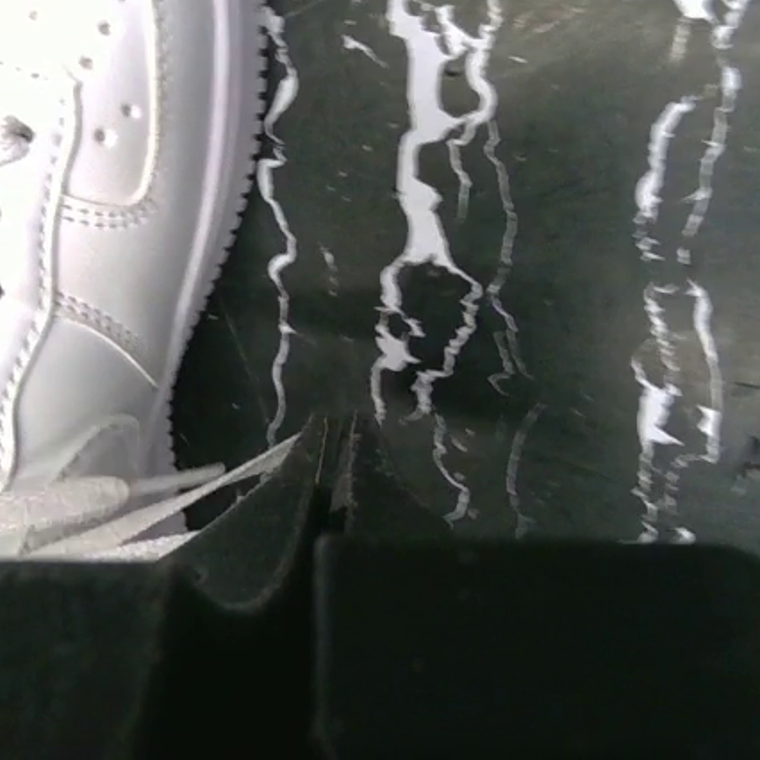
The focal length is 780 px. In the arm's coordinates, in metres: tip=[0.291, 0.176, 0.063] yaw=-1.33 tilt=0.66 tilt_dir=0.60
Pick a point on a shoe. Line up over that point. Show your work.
Shoe: pixel (20, 140)
Going straight down, the gripper lands at: (400, 357)
Error right in the image ≈ -0.053 m
Error up in the image ≈ 0.054 m
Image right, in the arm's axes = (cos(yaw), sin(yaw)) = (cos(-1.33), sin(-1.33)) = (0.238, -0.971)
Image up, in the arm's axes = (-sin(yaw), cos(yaw)) = (0.971, 0.238)
Move = error right · image right + error up · image up = -0.053 · (0.238, -0.971) + 0.054 · (0.971, 0.238) = (0.040, 0.064) m
New position = tip + move = (0.291, 0.176) + (0.040, 0.064) = (0.331, 0.240) m
Length of the move = √(0.040² + 0.064²) = 0.075 m
Lined up before moving (within 0.02 m)? 0.075 ≥ 0.02, so no
